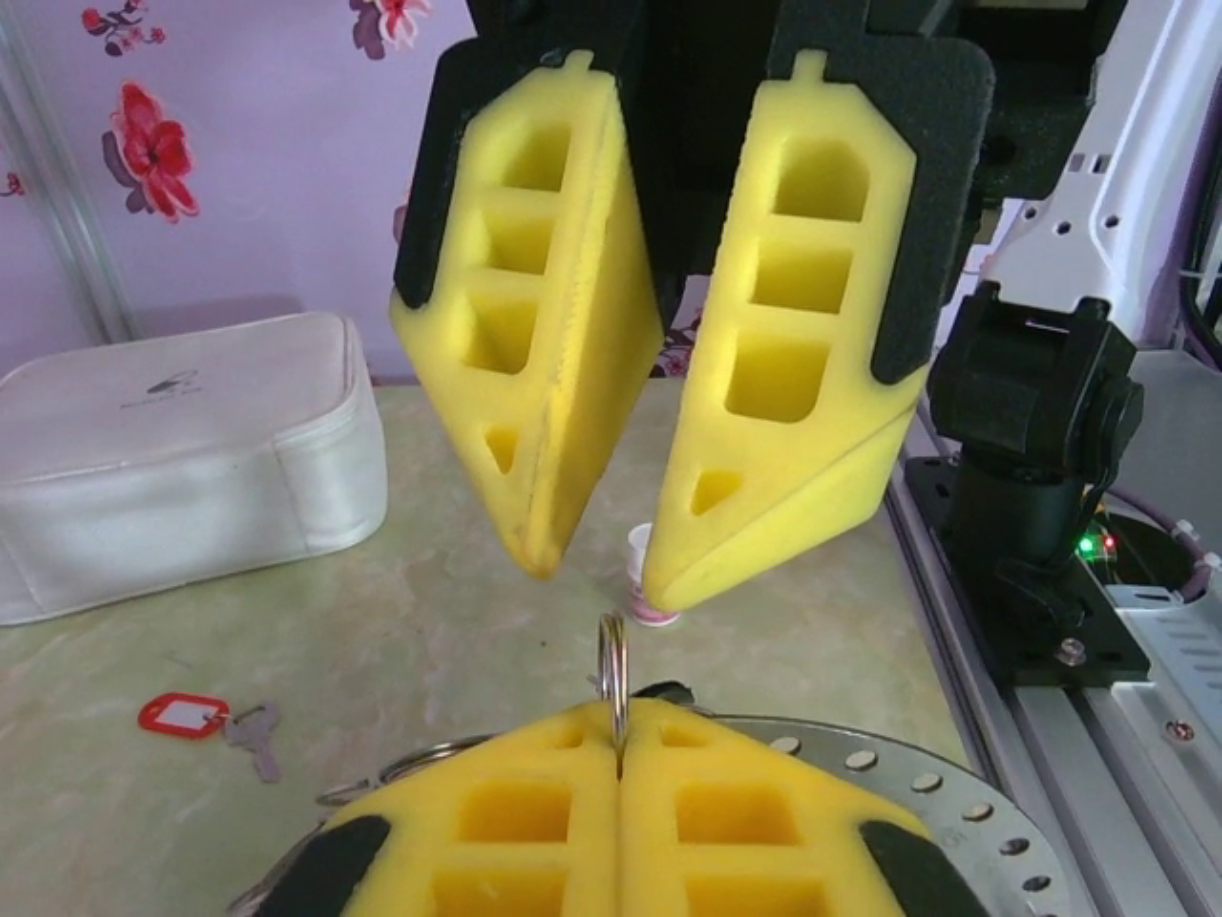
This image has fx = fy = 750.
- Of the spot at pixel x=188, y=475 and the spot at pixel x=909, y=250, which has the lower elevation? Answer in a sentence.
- It's the spot at pixel x=188, y=475.
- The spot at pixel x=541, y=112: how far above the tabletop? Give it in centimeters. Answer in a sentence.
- Its height is 27.3 centimeters.
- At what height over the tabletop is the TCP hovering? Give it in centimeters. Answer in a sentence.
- I'd estimate 20.8 centimeters.
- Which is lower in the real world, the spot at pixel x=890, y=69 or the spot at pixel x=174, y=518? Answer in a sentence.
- The spot at pixel x=174, y=518 is lower.
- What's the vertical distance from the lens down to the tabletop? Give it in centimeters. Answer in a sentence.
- It's 28.1 centimeters up.
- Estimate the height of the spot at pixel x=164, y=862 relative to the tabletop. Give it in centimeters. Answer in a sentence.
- It's 0.0 centimeters up.
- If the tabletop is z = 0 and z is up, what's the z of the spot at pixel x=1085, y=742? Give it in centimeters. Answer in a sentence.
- It's 0.0 centimeters up.
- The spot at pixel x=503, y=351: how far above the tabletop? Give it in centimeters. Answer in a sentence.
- It's 24.4 centimeters up.
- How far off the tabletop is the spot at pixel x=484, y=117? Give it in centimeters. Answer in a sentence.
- It's 27.3 centimeters up.
